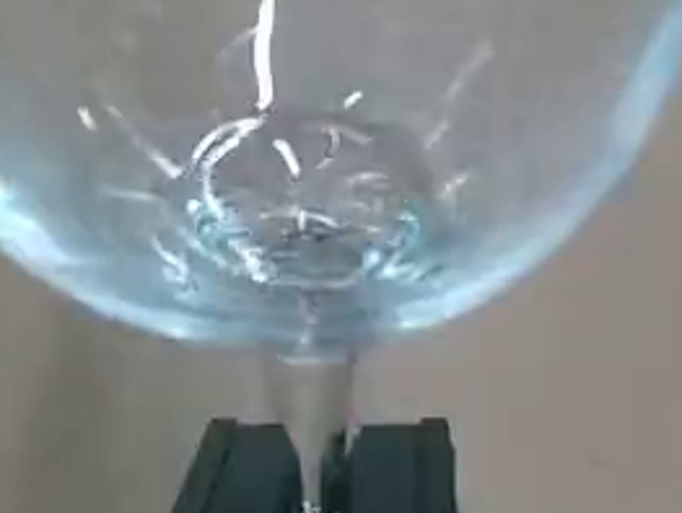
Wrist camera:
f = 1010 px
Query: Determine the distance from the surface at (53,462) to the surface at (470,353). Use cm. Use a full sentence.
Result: The real-world distance between the surface at (53,462) and the surface at (470,353) is approximately 12 cm.
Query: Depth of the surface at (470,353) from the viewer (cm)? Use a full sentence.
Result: The surface at (470,353) sits 29 cm from the camera.
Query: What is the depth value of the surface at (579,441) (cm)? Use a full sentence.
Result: From the lens, the surface at (579,441) is about 28 cm away.
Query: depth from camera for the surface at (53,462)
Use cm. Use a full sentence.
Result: The camera is separated from the surface at (53,462) by 27 cm.
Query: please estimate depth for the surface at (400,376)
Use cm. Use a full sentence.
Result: The surface at (400,376) sits 29 cm from the camera.
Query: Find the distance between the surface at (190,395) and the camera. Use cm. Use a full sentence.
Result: The distance between the lens and the surface at (190,395) is 28 cm.
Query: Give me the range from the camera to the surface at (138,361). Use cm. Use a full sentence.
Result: The image puts the surface at (138,361) at a depth of 29 cm.
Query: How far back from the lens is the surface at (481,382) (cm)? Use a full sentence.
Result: Along the camera's viewing axis, the surface at (481,382) is 29 cm out.
